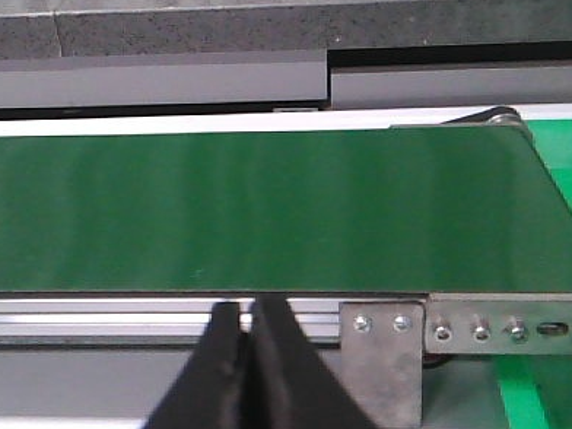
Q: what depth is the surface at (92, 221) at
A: 34.7 cm.
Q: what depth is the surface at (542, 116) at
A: 57.8 cm.
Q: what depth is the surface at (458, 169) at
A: 37.7 cm.
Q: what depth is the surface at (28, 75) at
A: 59.3 cm.
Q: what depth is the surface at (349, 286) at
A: 30.0 cm.
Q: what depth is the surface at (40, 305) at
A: 30.3 cm.
